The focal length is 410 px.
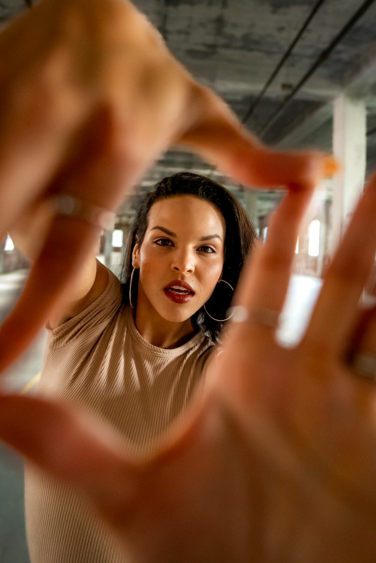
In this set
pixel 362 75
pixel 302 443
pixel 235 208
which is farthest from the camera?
pixel 362 75

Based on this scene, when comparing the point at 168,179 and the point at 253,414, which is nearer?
the point at 253,414

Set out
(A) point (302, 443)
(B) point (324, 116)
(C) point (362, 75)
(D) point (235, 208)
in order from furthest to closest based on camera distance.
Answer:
1. (B) point (324, 116)
2. (C) point (362, 75)
3. (D) point (235, 208)
4. (A) point (302, 443)

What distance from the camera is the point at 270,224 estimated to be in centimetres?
30

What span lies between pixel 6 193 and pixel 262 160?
163 millimetres

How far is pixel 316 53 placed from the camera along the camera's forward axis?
3.57 metres

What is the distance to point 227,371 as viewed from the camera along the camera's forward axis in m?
0.31

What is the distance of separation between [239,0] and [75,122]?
344 centimetres

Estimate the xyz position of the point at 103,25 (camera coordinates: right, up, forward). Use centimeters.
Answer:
(-5, 14, 22)

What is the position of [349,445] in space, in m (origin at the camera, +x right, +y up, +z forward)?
(0.11, -0.11, 0.30)

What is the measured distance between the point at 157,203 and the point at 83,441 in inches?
27.7

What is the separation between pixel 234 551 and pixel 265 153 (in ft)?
0.88

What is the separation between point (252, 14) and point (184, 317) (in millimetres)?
3184

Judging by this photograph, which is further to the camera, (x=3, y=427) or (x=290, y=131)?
(x=290, y=131)

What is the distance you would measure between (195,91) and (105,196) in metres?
0.09

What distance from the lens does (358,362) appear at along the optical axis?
1.01 feet

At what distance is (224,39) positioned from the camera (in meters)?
3.49

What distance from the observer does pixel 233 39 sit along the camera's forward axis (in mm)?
3486

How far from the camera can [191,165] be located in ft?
26.0

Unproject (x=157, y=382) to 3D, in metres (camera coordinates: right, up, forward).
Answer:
(-0.06, -0.19, 0.83)

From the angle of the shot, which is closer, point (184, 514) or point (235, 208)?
point (184, 514)

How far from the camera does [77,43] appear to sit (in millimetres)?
209

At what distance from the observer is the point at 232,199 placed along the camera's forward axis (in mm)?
942
